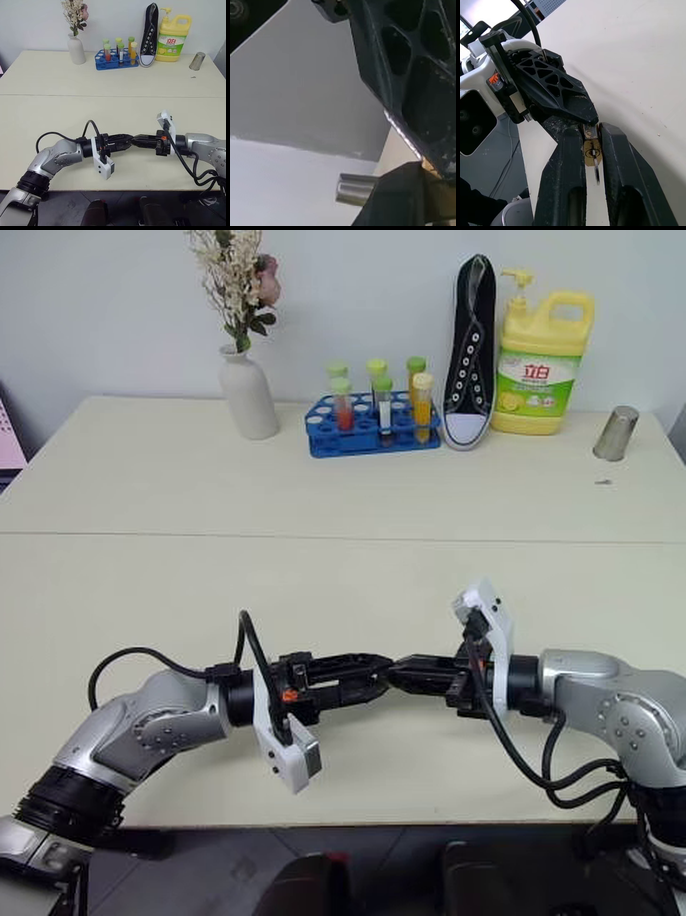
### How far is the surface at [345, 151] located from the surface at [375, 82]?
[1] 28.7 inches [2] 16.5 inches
1

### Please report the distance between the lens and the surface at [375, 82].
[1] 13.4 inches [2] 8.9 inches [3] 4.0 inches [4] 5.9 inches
3

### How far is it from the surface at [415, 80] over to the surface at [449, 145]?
0.6 inches

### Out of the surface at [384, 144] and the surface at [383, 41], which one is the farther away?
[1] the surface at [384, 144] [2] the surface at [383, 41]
1

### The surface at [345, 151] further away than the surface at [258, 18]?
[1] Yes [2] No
1

